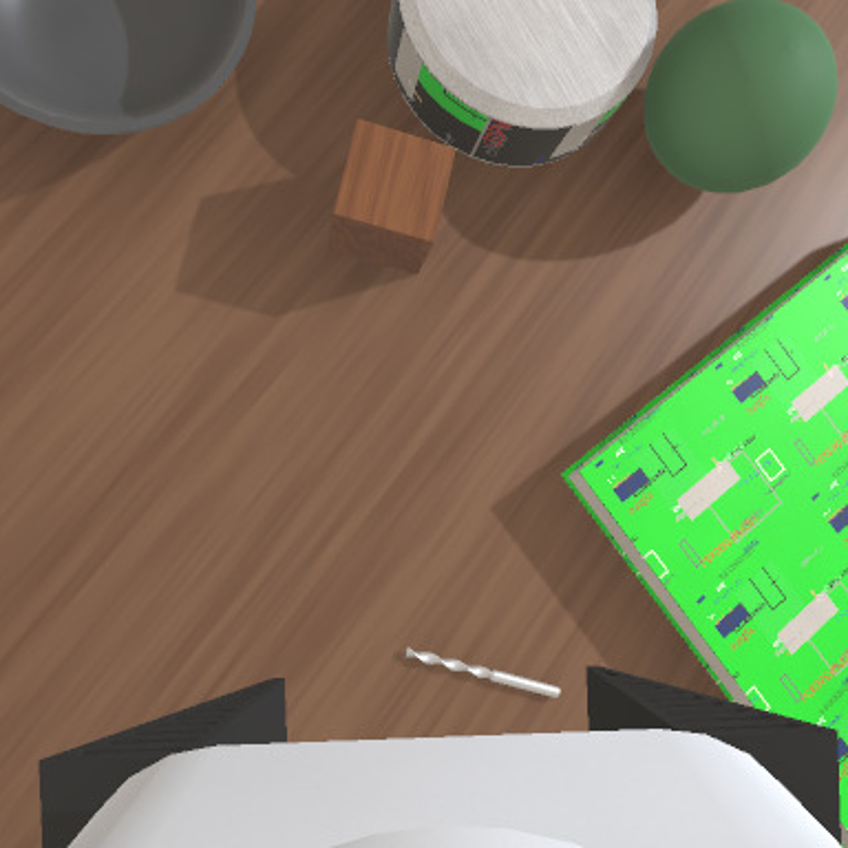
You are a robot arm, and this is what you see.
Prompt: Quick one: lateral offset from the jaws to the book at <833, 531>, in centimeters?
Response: 13.2 right

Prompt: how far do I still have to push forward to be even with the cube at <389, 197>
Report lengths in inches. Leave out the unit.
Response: 2.4

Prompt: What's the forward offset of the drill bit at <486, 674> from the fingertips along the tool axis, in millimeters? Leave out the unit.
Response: 75

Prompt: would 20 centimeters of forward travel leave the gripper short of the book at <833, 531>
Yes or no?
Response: no

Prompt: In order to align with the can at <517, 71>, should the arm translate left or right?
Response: right

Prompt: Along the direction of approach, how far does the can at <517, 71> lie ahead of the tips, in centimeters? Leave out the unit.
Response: 6.8

